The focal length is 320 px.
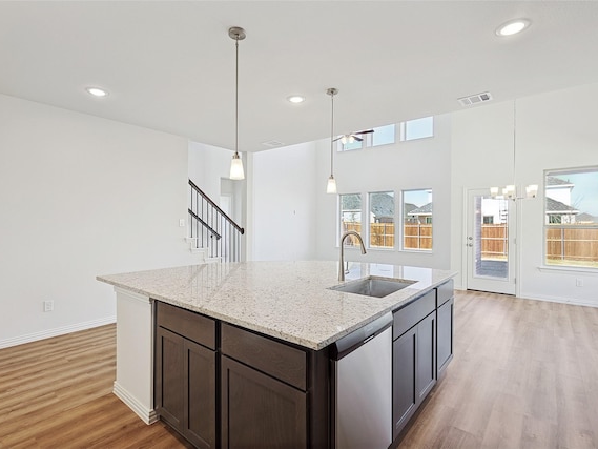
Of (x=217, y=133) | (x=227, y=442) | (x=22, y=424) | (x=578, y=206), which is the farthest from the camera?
(x=578, y=206)

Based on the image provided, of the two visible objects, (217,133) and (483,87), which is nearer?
(483,87)

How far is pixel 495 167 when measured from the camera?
598 centimetres

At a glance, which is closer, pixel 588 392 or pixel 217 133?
pixel 588 392

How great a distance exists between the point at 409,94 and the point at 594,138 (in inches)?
160

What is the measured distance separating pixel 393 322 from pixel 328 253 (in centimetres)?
716

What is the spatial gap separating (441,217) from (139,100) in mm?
6053

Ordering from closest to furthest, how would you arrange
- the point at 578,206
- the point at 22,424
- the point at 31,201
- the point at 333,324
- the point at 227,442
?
the point at 333,324 < the point at 227,442 < the point at 22,424 < the point at 31,201 < the point at 578,206

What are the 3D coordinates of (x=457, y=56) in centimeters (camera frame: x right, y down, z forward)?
(118, -126, 243)

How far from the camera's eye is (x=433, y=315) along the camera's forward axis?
7.73ft

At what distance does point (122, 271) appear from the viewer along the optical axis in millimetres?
4018

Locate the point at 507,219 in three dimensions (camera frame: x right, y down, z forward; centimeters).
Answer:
(380, -9, 596)

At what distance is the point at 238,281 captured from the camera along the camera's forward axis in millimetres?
2258

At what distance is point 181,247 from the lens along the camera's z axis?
4.75 metres

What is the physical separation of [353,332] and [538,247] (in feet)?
18.8

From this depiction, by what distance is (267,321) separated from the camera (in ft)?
4.46

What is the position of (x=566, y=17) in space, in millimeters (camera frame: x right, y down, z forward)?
(1615, -1250, 1978)

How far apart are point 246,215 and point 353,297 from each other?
3975 millimetres

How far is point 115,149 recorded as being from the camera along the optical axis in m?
3.98

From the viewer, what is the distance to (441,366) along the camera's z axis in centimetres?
257

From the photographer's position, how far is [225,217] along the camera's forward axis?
19.0ft

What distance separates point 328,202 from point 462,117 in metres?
3.84

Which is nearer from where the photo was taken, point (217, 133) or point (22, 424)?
point (22, 424)
